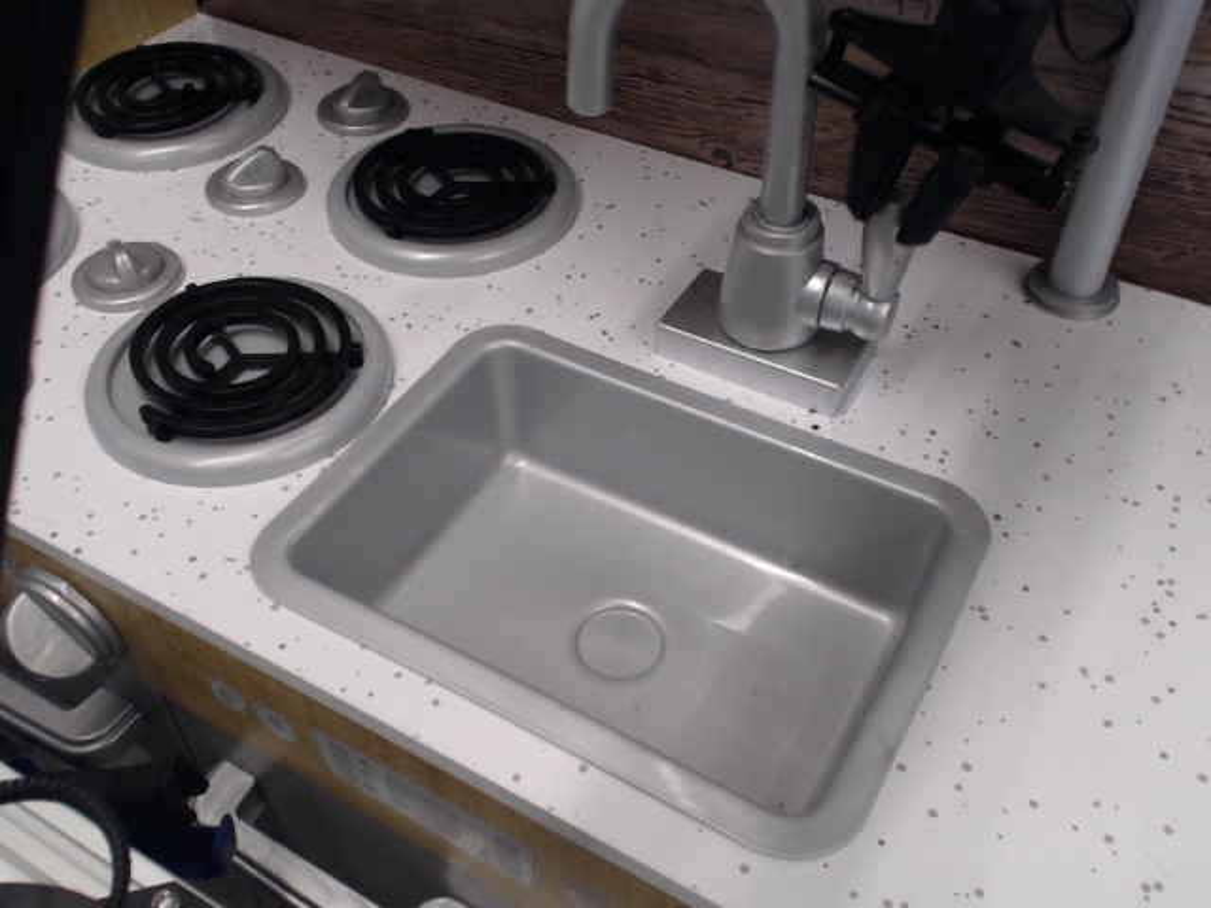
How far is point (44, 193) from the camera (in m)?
0.138
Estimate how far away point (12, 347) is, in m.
0.145
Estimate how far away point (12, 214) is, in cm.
13.6
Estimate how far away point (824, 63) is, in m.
0.424
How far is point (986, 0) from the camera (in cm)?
36.6
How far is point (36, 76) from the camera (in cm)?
13.0
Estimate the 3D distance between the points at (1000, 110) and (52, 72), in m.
0.334
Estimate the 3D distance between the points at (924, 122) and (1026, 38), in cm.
4.6
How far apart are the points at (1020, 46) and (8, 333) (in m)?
0.335
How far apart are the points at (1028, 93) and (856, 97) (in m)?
0.060
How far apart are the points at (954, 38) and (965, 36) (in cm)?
0.4
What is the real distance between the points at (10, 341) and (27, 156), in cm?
2.4
